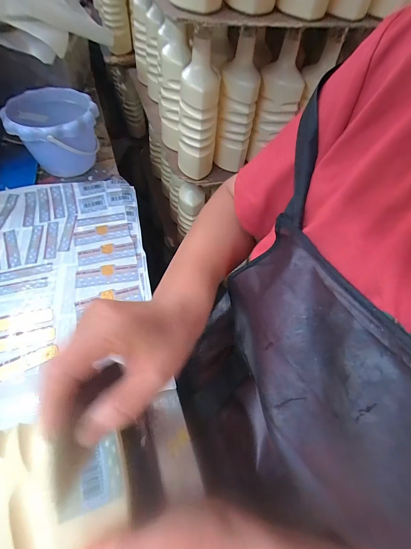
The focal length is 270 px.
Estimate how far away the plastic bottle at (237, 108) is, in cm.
53.1
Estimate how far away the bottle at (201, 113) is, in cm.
51.7
